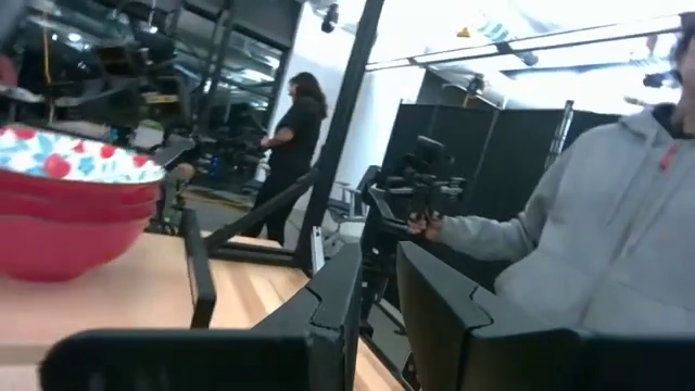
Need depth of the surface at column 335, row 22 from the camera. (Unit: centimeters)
397.4 centimeters

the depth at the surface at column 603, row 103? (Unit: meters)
2.856 meters

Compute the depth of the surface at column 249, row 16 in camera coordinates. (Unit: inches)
149.2 inches

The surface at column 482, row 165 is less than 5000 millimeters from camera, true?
Yes

